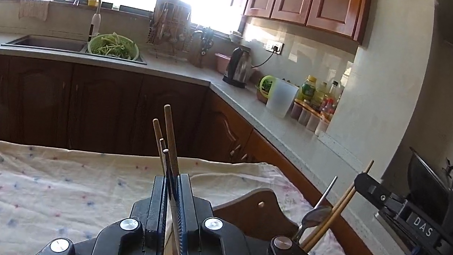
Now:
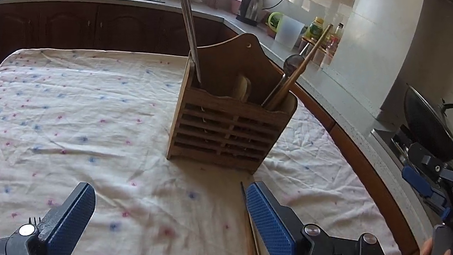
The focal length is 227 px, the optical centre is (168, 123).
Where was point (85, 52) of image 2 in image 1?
[44, 151]
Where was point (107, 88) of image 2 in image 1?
[68, 213]
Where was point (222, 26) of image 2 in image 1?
[208, 91]
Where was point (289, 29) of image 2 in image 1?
[282, 94]
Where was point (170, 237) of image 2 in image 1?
out of view
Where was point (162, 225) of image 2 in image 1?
out of view
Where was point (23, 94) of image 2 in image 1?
out of view
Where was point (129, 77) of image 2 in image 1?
[96, 193]
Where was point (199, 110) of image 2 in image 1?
out of view
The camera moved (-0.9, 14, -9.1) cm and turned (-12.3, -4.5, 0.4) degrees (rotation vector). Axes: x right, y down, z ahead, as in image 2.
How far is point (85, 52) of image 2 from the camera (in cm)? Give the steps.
Match in image 1: (44, 151)
Lens distortion: too large to triangulate
Depth ≈ 50.1 cm
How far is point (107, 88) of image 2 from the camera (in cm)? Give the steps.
Match in image 1: (68, 213)
Lens distortion: too large to triangulate
Depth ≈ 42.8 cm
